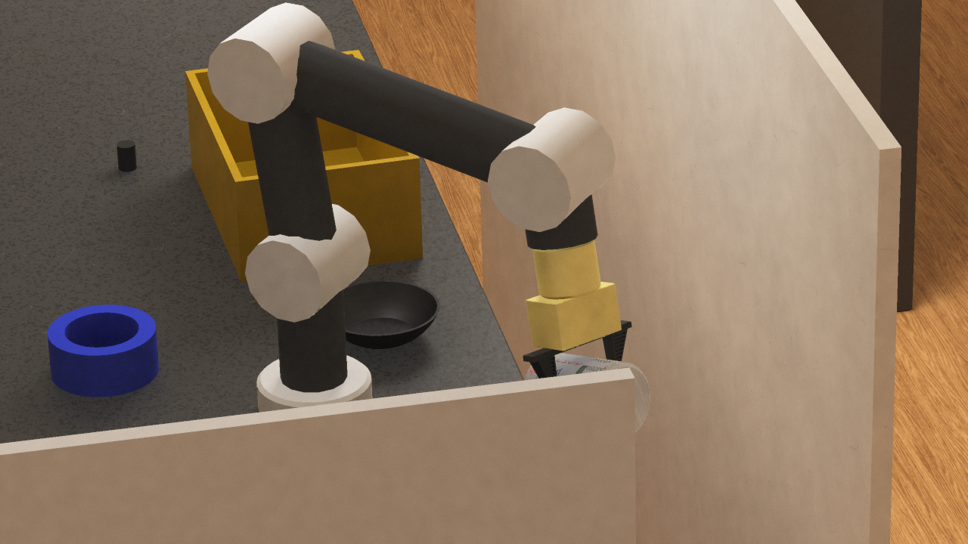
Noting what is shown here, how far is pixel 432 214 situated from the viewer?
4.163m

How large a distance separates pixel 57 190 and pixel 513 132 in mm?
866

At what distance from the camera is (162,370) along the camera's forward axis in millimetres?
3855

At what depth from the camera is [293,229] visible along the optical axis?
143.90 inches

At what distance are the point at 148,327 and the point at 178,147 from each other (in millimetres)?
536

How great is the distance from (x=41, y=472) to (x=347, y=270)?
53.0cm

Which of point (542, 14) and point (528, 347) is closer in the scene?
point (542, 14)

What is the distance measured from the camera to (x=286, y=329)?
12.177 feet

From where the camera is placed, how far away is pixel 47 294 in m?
4.014

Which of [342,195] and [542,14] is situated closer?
[342,195]

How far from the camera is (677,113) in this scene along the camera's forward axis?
13.243 ft

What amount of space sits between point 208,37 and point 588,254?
1178mm

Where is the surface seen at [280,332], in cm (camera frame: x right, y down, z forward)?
(-20.1, 6.0, 372.2)

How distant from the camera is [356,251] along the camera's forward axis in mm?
3701

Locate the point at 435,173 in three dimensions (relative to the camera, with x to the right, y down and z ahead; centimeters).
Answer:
(-8.0, -16.2, 616.9)

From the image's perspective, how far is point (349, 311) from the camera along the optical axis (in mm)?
3932

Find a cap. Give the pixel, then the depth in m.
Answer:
(126,156), 4.270 m

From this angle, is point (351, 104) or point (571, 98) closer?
point (351, 104)
